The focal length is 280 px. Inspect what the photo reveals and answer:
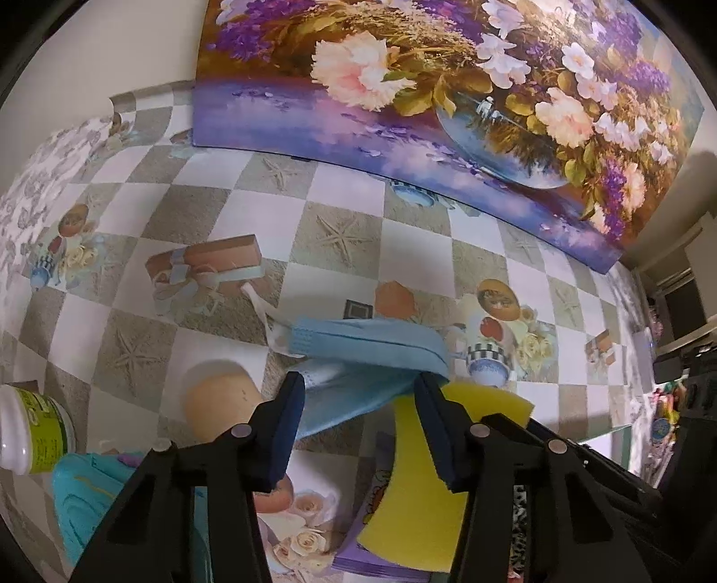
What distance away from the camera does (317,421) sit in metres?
0.131

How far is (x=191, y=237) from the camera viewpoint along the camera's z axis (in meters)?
0.181

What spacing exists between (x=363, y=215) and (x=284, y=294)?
9.6 cm

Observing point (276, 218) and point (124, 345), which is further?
point (276, 218)

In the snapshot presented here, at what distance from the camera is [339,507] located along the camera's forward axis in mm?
141

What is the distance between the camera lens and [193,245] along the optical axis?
0.587 ft

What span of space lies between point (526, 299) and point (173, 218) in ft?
1.085

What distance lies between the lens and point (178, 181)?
195mm

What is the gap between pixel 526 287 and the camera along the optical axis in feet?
0.794

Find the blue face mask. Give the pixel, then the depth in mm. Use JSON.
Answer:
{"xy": [358, 353], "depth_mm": 128}

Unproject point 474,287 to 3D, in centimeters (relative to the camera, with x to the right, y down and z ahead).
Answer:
(10.2, -1.8, 22.4)

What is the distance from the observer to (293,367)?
0.534ft

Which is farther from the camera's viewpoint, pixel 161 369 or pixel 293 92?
pixel 293 92

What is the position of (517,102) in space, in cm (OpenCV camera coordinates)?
(14.6, -18.7, 16.4)

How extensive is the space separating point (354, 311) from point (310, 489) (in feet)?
0.403

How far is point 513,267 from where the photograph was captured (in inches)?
9.70

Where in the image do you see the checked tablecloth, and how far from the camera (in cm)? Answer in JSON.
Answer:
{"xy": [340, 197], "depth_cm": 22.5}

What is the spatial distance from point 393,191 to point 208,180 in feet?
0.568

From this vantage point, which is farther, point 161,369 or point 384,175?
point 384,175
